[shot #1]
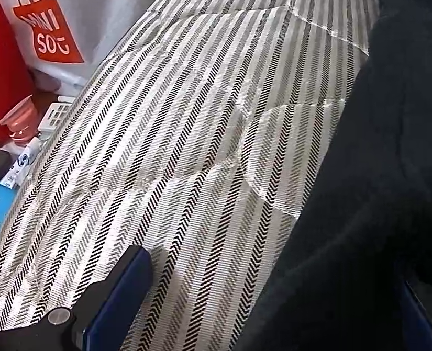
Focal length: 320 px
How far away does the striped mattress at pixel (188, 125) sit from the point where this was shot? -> About 16.1 centimeters
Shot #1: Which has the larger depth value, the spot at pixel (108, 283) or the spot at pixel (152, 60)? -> The spot at pixel (152, 60)
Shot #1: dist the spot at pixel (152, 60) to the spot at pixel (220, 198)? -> About 10.4 centimeters
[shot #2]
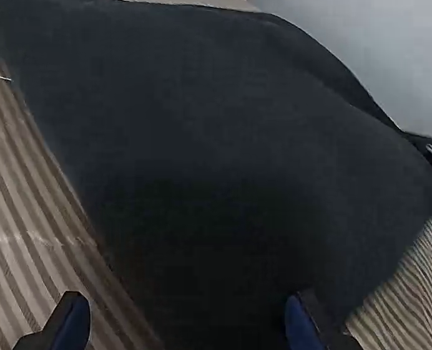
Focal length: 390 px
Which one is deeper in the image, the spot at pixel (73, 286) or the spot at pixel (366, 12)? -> The spot at pixel (366, 12)
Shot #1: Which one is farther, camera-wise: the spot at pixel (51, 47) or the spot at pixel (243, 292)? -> The spot at pixel (51, 47)
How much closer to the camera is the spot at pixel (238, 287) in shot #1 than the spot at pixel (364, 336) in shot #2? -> 7.0 centimeters
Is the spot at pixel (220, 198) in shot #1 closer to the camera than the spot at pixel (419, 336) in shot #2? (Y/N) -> Y
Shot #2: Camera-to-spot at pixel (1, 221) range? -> About 15.8 centimeters
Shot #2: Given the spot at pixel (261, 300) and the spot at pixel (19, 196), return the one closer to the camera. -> The spot at pixel (261, 300)
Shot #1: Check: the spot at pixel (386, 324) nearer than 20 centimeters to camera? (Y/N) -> Y
